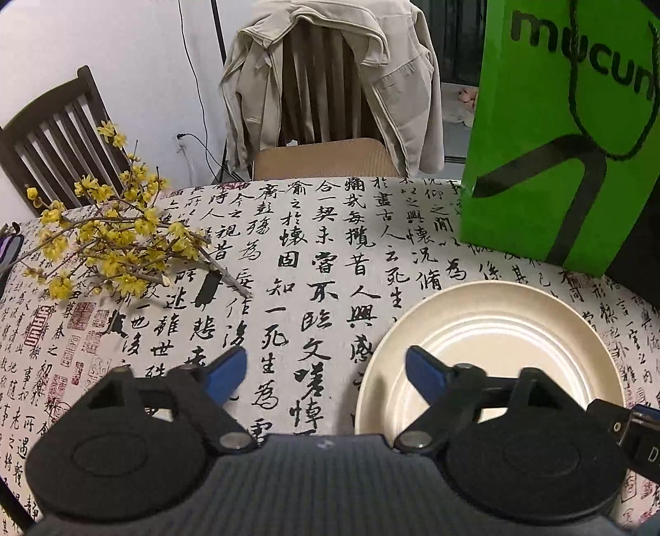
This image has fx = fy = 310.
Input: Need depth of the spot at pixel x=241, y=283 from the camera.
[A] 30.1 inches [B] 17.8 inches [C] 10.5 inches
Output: C
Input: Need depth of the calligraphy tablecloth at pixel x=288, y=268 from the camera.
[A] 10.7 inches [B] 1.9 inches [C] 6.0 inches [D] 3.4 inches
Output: A
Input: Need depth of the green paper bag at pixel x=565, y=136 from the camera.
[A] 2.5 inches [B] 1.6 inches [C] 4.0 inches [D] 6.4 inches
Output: D
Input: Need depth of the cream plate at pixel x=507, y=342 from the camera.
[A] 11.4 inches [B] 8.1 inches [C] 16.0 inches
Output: B
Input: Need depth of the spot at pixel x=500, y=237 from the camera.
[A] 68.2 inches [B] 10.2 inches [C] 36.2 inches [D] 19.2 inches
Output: B
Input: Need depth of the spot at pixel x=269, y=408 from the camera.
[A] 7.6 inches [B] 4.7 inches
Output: A
